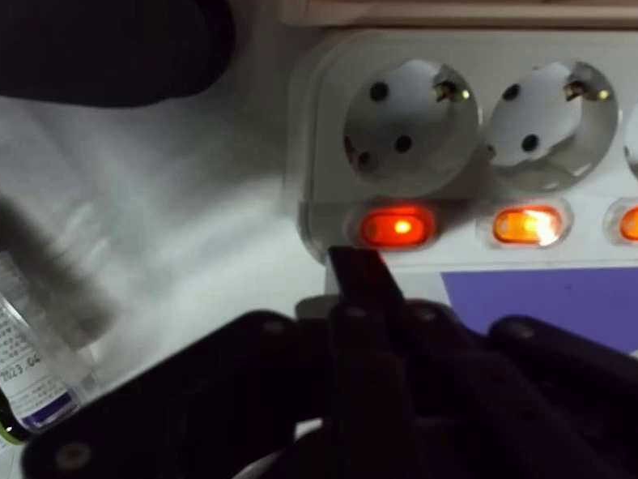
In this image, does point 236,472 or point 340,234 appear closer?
point 236,472

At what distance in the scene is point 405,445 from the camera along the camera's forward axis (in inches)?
3.24

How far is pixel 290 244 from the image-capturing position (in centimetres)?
22.2

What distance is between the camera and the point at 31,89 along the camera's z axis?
0.133m

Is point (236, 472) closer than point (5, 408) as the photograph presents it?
Yes

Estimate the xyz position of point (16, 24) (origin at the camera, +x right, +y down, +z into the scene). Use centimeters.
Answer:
(-6.8, -4.9, 12.6)

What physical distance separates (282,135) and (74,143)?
0.234 ft

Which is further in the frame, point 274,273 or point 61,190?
point 274,273

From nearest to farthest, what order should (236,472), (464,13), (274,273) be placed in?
(236,472) < (464,13) < (274,273)

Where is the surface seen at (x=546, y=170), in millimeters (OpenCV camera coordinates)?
(70, -22, 195)

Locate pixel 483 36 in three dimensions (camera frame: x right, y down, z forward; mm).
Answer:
(44, -55, 167)

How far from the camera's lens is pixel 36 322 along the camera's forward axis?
0.180 metres

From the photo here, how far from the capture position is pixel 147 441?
0.087 meters

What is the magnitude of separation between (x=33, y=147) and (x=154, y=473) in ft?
0.467

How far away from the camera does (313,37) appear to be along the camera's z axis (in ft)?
0.638

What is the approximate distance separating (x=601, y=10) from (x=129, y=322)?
0.187 metres

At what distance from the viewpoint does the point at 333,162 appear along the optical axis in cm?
17.2

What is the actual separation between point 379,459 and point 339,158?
106 millimetres

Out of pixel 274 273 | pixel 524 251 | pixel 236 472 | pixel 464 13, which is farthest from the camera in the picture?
pixel 274 273

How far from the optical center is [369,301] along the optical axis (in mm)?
138

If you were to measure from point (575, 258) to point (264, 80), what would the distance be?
117mm

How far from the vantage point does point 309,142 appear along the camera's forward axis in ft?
0.552

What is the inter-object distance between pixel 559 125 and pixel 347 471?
156mm
